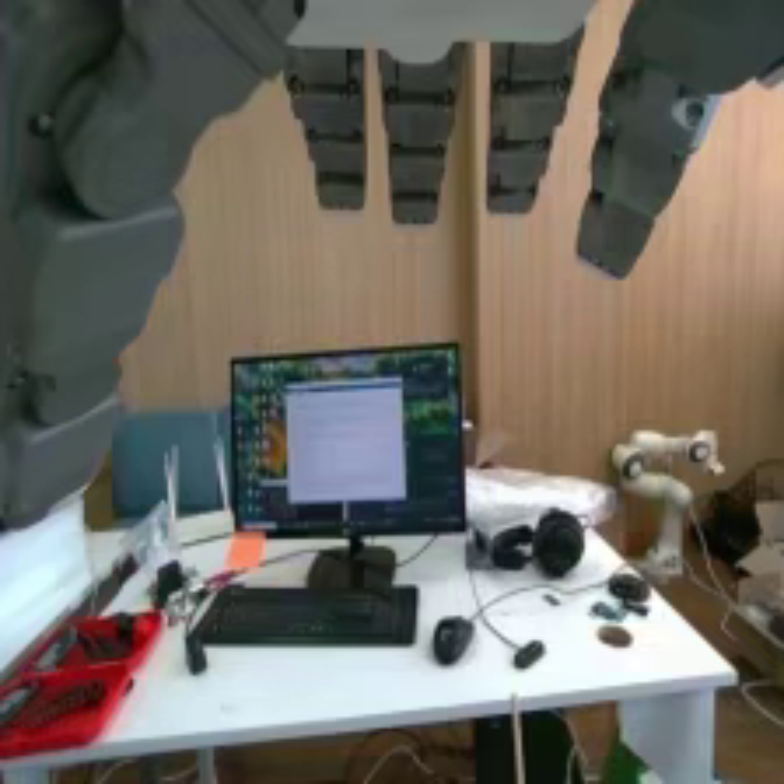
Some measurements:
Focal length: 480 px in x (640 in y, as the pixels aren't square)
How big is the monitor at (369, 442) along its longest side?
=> The overall length of the monitor at (369, 442) works out to 53.9 centimetres.
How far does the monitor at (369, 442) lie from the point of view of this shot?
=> The estimated depth of the monitor at (369, 442) from the camera is 111.4 centimetres.
